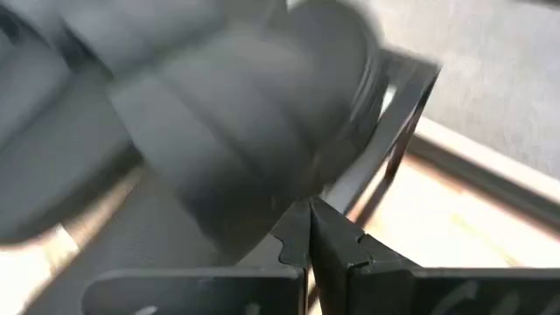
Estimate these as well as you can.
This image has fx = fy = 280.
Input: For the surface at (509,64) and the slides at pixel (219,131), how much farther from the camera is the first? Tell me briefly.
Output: 110.1 centimeters farther.
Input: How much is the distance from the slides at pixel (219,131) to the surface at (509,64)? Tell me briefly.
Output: About 155.4 centimeters, straight-line.
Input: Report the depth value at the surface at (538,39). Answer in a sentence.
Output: The depth is 124.3 centimeters.
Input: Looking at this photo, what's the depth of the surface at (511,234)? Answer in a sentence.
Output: The surface at (511,234) sits about 25.8 centimeters away.
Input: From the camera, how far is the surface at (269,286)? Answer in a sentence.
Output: The camera is 3.6 centimeters from the surface at (269,286).
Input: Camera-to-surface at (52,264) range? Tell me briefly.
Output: About 34.8 centimeters from the camera.
